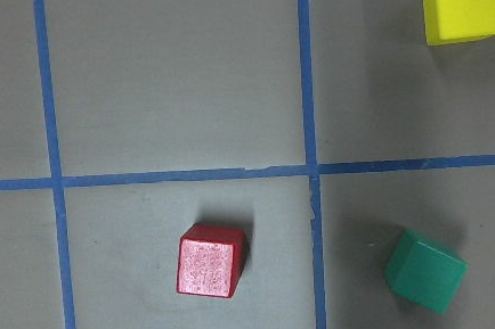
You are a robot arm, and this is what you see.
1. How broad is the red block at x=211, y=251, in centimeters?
5.4 centimeters.
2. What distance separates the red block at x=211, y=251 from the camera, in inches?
17.7 inches.
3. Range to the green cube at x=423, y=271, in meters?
0.448 meters.
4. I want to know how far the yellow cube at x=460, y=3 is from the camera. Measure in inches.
16.9 inches.
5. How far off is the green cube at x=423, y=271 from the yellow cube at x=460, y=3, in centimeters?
22.4 centimeters.
